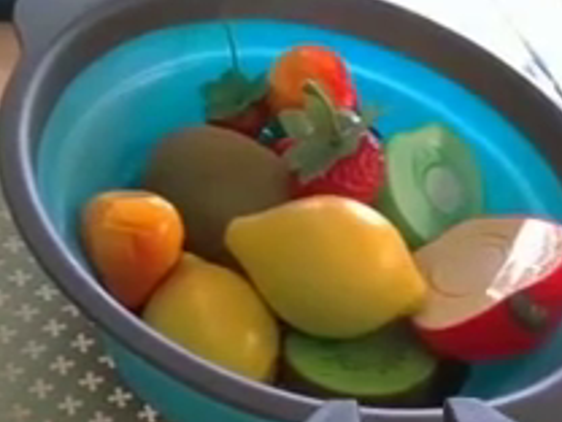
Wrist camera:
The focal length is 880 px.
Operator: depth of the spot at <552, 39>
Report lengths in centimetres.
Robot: Maybe 270.9 centimetres.
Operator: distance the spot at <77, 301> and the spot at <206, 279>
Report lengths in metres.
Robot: I'd say 0.063 metres.
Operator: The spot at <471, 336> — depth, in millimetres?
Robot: Roughly 259 millimetres from the viewpoint.
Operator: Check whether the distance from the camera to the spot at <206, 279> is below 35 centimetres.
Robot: Yep.
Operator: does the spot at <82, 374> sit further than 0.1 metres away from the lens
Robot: Yep.
